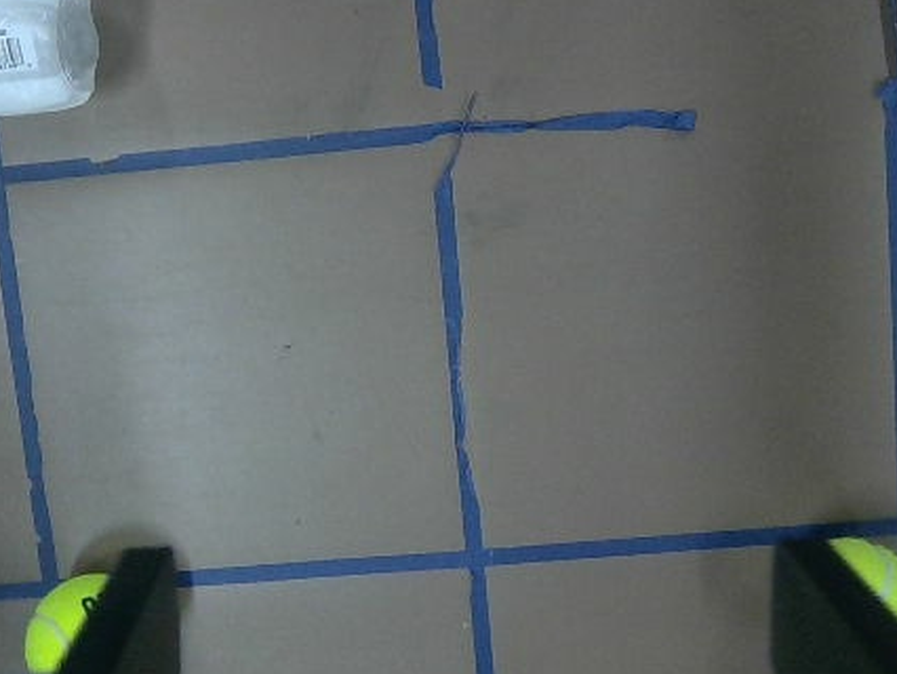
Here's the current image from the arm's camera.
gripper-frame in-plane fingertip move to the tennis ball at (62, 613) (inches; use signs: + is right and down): [-7, 7]
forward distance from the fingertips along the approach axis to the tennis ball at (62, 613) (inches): 13
